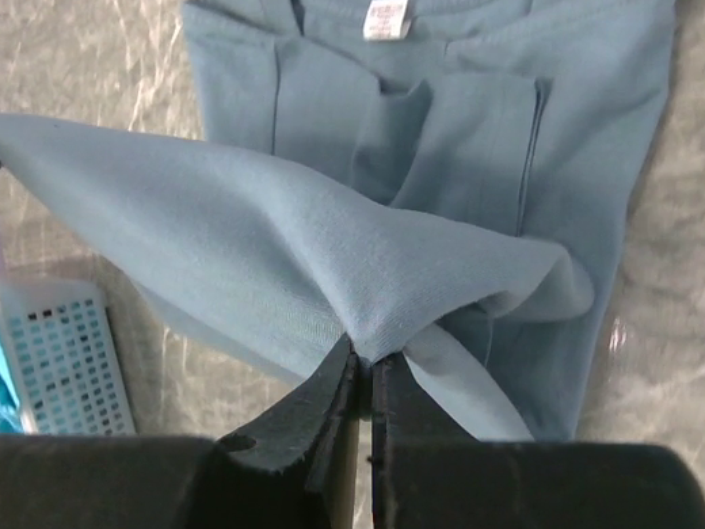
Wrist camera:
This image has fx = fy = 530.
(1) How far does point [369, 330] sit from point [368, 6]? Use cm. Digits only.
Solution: 22.1
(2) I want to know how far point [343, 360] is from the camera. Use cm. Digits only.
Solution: 11.7
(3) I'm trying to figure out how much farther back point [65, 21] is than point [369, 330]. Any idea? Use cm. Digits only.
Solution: 35.5
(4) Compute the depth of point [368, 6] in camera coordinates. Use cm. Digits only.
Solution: 28.9
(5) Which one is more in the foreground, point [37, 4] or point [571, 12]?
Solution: point [571, 12]
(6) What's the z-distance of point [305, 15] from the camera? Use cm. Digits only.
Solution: 31.7
